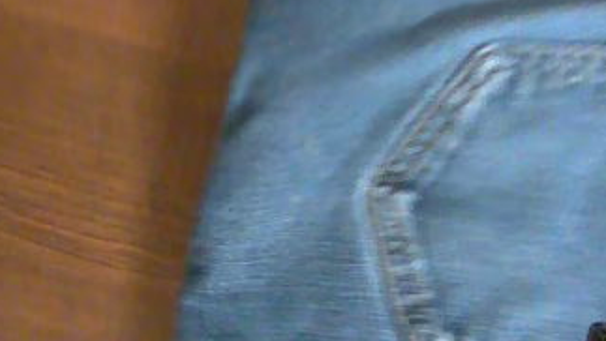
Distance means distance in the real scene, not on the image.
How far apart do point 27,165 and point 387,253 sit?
0.559ft

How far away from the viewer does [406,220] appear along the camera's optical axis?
0.759 feet

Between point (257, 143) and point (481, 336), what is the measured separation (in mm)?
110

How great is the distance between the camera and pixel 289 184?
9.05 inches

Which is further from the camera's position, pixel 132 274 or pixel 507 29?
pixel 132 274

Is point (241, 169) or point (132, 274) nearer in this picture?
point (241, 169)

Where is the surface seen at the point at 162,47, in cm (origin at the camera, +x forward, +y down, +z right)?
(28.4, -5.8, -6.7)

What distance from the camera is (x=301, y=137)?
0.227m

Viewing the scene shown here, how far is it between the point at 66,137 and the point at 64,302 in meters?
0.075

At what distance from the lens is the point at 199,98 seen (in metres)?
0.282

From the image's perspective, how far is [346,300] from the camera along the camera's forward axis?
0.233m

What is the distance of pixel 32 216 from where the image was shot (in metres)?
0.278

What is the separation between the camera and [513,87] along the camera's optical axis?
228 millimetres

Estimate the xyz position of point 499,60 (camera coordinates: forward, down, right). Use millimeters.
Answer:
(227, -41, 73)

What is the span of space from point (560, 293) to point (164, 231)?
0.167 meters

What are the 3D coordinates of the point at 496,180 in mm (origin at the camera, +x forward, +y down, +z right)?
(231, 4, 73)

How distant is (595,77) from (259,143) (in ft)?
0.421

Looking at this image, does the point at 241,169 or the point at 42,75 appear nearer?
the point at 241,169

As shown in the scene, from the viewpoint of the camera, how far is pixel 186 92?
282mm

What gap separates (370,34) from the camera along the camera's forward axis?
22.3 cm

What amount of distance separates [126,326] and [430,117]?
0.162 meters
